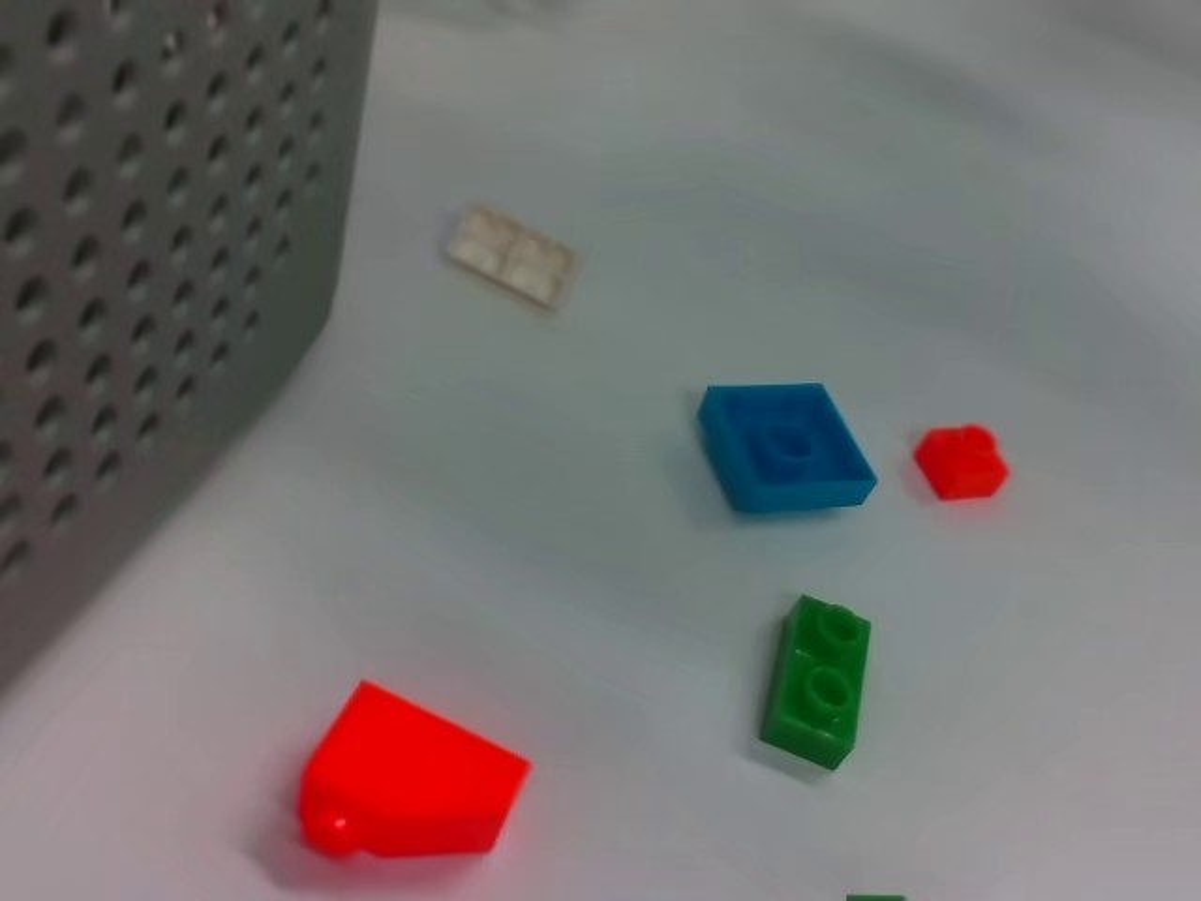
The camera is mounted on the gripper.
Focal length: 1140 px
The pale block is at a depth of 29.1 cm.
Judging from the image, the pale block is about 3.3 cm long.
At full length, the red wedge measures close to 3.3 cm.
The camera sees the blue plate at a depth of 26.5 cm.
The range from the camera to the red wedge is 18.1 cm.
